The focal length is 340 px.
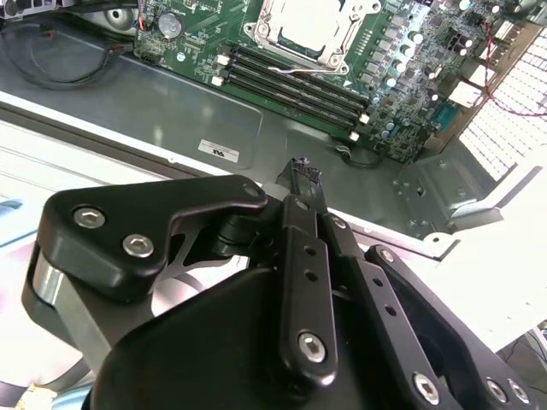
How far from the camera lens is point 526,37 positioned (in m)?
0.265

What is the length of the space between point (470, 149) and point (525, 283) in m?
0.342

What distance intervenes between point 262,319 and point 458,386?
0.171 ft

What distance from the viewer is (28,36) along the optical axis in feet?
0.854

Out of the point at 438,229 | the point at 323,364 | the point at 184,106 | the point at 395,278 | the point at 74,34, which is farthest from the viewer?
the point at 74,34

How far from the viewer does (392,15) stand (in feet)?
0.935

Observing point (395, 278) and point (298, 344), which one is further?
point (395, 278)

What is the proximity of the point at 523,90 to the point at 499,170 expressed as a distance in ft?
0.213

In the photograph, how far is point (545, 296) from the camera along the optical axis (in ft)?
1.691

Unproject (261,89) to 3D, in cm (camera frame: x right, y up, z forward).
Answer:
(-1.0, 11.0, 32.9)

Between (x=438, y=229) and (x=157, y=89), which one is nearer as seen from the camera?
(x=438, y=229)

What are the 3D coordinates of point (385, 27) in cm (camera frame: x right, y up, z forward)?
(9.8, 15.1, 29.1)

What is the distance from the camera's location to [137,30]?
12.09 inches

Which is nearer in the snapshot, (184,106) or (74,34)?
(184,106)

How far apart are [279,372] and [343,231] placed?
0.070 meters

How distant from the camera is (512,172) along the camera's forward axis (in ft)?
0.726

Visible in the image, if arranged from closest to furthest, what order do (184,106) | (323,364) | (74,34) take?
(323,364) < (184,106) < (74,34)

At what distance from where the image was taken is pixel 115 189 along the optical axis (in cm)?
8.7

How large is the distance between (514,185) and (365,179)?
12.1 centimetres

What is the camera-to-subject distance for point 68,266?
0.236 feet

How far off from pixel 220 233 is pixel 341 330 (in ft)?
0.162

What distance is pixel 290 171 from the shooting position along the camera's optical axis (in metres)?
0.157

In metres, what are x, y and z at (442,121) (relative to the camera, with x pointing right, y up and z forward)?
(0.167, 0.079, 0.330)
